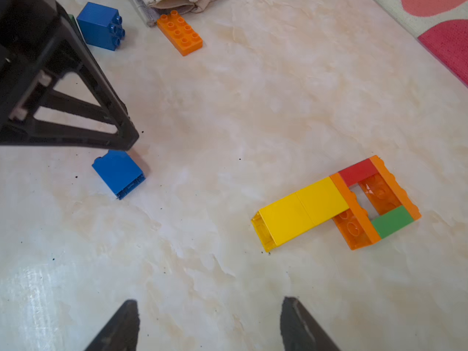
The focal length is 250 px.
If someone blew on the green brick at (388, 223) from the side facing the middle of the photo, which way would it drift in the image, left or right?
right

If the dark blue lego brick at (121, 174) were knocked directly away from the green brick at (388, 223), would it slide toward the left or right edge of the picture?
left

